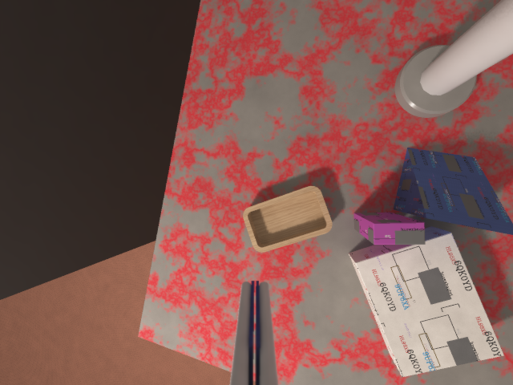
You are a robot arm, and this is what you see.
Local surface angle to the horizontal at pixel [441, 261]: 0 deg
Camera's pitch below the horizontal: 79 deg
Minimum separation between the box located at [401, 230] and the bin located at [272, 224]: 3 cm
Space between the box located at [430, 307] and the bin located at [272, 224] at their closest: 5 cm
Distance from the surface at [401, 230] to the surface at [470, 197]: 10 cm
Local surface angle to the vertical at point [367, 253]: 0 deg
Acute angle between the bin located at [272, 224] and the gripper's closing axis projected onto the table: 20 deg
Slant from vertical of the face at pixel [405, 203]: 0 deg
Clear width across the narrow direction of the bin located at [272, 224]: 6 cm
